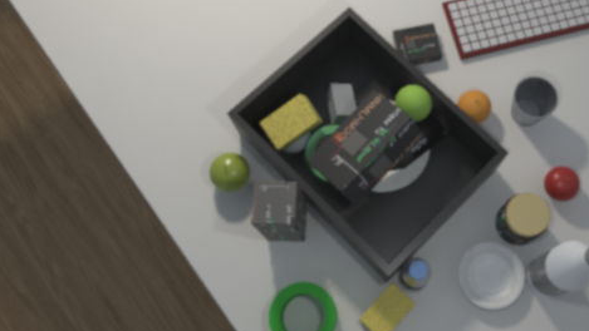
Input: Is pixel <393, 94> or is the box at <366, 147> the farther one from the camera? Use a full sentence.
Output: Of pixel <393, 94> and the box at <366, 147>, the one sitting further away is pixel <393, 94>.
Input: Given the bottle at <565, 268> and pixel <246, 126>, return the one closer to the camera. Use a full sentence.
Output: Weighing the bottle at <565, 268> against pixel <246, 126> for camera distance, the nearer is the bottle at <565, 268>.
Input: the block at <340, 102> or pixel <153, 225> nearer to camera
Use a full sentence.
Output: The block at <340, 102> and pixel <153, 225> differ in depth, and the closer of them is the block at <340, 102>.
